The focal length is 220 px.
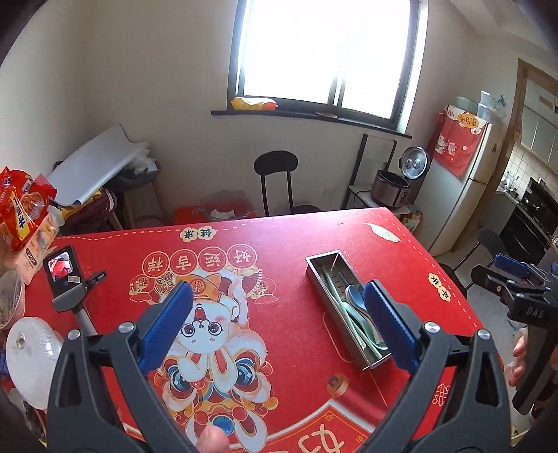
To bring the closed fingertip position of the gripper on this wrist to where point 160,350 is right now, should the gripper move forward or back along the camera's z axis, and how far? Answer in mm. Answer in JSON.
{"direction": "back", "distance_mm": 60}

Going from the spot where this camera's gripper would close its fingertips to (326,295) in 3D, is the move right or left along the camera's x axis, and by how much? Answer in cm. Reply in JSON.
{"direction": "right", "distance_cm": 9.8}

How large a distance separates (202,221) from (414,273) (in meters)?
1.076

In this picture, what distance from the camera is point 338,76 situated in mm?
1167

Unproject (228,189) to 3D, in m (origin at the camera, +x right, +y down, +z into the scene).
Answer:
(-0.324, -0.222, 1.339)

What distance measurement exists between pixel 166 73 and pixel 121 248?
36.21 inches

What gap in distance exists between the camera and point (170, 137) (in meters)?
1.018

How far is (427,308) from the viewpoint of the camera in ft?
1.429

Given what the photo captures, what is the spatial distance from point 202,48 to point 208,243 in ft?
3.282

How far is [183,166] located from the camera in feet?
3.747

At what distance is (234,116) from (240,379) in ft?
3.854

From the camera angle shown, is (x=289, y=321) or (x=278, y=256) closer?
(x=289, y=321)

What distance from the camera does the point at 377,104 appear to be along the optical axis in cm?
141.4

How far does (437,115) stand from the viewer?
1.331 metres

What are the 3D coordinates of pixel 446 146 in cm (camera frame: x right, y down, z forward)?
(144.5, -66.5, 134.4)

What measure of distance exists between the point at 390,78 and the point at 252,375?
6.506 feet

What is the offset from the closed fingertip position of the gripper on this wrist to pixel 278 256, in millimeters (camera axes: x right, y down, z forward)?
(-1, 47, 408)

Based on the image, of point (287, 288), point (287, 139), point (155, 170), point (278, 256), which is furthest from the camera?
point (287, 139)

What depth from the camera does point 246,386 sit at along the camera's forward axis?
284mm

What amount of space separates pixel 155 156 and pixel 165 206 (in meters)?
0.333

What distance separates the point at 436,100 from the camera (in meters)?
1.295

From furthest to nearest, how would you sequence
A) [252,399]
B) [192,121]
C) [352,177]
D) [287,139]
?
[352,177] → [287,139] → [192,121] → [252,399]

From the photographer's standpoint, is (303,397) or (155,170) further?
(155,170)

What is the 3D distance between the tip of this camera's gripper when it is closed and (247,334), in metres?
0.299

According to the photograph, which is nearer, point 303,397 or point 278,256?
point 303,397

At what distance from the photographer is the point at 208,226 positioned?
23.20 inches

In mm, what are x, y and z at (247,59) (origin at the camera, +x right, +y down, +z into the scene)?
(-184, -952, 966)
